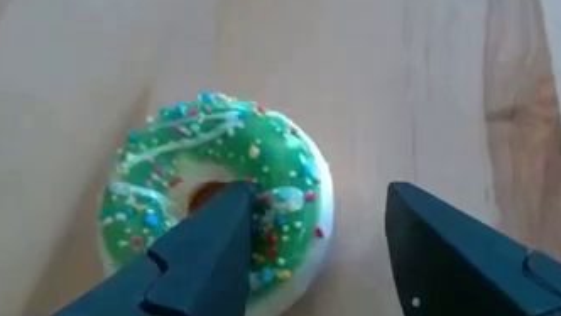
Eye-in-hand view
In this image, the depth of the green-iced donut @ (283, 161) is roughly 111 millimetres.
The vector from the surface at (529, 298) to the green-iced donut @ (283, 161) has a length of 57 millimetres.
The depth of the surface at (320, 151) is 129 millimetres.
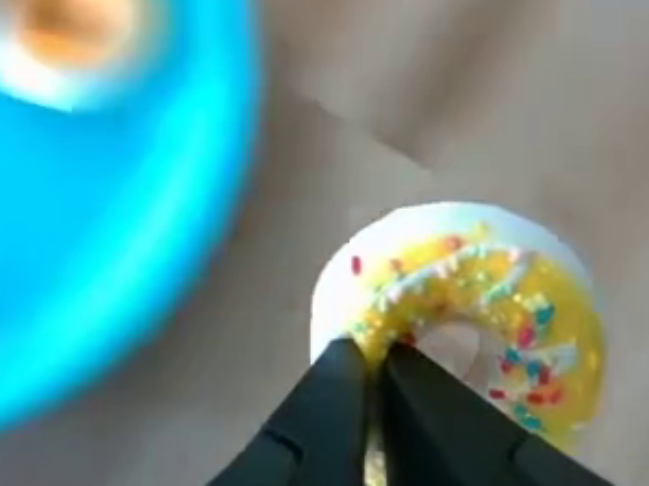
In this image, the depth of the surface at (493, 72) is roughly 223 millimetres.
The vector from the surface at (140, 170) to the surface at (493, 72) has a length of 114 millimetres.
The depth of the surface at (140, 170) is 205 millimetres.
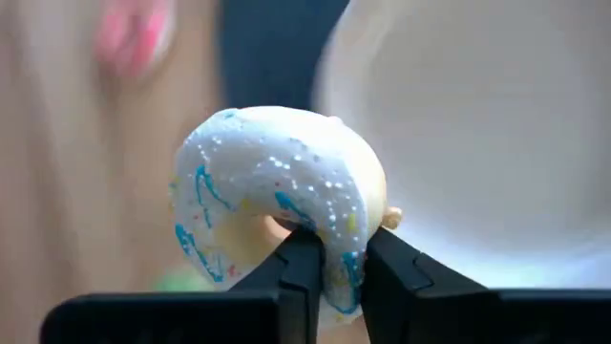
In this image, the depth of the white-iced donut @ (277, 191) is roughly 86 millimetres.
The vector from the beige plate @ (477, 143) to the white-iced donut @ (277, 191) has a length of 147 millimetres.
The depth of the beige plate @ (477, 143) is 182 millimetres.
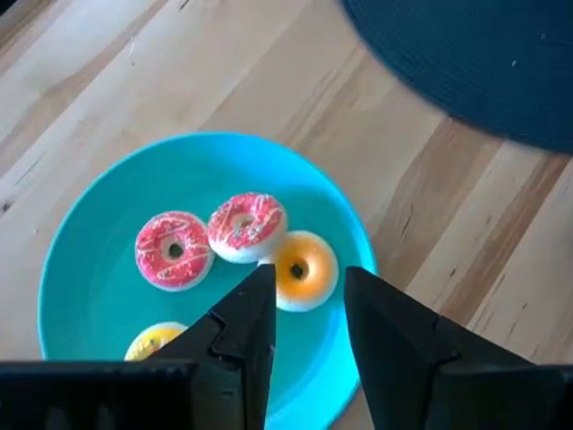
In this image, the depth of the teal plate @ (76, 239) is roughly 251 millimetres.
The vector from the teal plate @ (76, 239) to the surface at (533, 200) has a length of 317 millimetres.
The depth of the surface at (333, 217) is 257 millimetres.
